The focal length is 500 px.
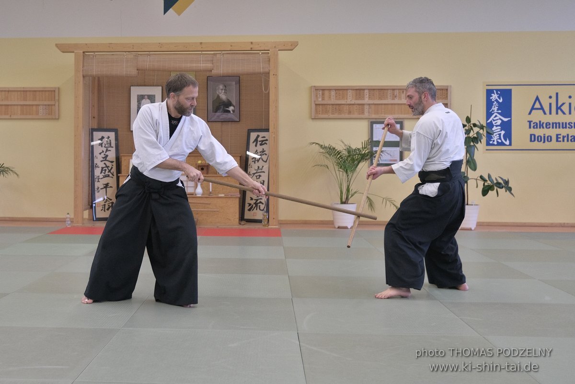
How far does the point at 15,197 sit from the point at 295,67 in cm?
440

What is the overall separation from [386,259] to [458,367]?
1.16 m

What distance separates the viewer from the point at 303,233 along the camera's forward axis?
247 inches

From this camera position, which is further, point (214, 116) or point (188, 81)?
point (214, 116)

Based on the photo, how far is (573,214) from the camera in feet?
23.2

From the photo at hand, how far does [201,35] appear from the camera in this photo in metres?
7.09

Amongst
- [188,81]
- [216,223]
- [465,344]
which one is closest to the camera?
[465,344]

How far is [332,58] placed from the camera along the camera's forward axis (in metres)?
7.05

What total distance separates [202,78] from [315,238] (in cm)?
301

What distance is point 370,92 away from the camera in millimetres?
7031

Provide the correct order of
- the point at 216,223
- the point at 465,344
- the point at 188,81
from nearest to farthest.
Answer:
the point at 465,344 → the point at 188,81 → the point at 216,223

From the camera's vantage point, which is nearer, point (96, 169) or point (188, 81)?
point (188, 81)

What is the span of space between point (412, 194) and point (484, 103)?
14.5 feet

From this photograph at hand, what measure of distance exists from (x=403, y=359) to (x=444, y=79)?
18.5 feet

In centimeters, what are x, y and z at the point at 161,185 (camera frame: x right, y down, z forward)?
(-76, -4, 303)

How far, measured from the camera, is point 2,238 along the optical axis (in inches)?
217

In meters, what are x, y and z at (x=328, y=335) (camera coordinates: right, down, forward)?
(0.21, 0.71, 2.50)

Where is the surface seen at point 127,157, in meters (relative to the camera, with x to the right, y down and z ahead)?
(-2.24, -0.48, 7.07)

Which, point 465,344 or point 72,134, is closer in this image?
point 465,344

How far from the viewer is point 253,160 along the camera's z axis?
7152mm

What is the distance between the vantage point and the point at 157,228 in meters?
3.04

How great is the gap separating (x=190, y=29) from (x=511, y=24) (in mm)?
4479

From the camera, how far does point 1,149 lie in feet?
23.6
